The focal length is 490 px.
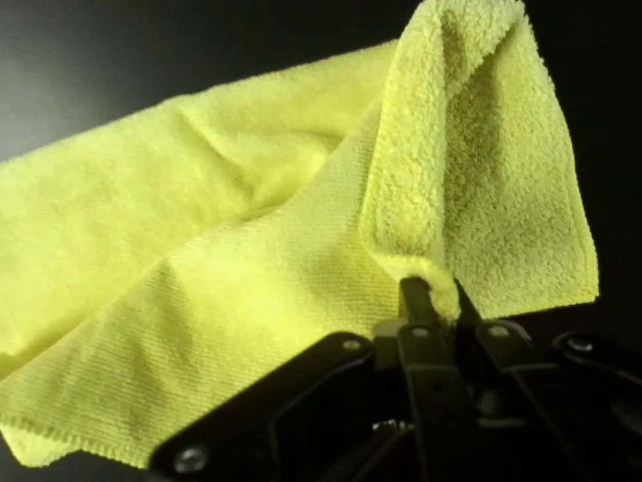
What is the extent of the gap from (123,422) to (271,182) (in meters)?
0.12

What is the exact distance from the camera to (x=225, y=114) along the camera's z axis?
21.9 cm

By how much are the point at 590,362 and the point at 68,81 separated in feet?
0.77

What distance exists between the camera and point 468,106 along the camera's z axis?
201mm

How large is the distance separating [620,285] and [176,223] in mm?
214

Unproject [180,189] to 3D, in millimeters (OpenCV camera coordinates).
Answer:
(-63, -24, 226)

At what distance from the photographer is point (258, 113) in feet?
0.72

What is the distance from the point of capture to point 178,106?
0.724ft

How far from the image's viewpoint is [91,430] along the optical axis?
193mm

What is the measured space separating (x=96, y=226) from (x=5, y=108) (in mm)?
69

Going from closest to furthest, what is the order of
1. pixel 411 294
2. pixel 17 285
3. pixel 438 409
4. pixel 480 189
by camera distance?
pixel 438 409 < pixel 411 294 < pixel 480 189 < pixel 17 285

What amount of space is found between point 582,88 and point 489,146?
5.2 cm

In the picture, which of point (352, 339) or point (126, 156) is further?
point (126, 156)

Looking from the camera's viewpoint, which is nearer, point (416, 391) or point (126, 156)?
point (416, 391)

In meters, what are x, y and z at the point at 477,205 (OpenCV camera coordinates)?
(0.066, -0.015, 0.203)

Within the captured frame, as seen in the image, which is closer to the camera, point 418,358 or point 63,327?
point 418,358

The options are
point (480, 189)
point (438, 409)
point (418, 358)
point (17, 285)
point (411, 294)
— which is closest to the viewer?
point (438, 409)

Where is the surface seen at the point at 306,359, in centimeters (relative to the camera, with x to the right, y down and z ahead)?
(-0.3, 2.8, 11.5)

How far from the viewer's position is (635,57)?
204mm

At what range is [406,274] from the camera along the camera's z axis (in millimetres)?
165

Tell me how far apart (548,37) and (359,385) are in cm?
17.4

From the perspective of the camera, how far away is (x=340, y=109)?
216 millimetres

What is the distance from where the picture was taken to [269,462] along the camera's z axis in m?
0.09
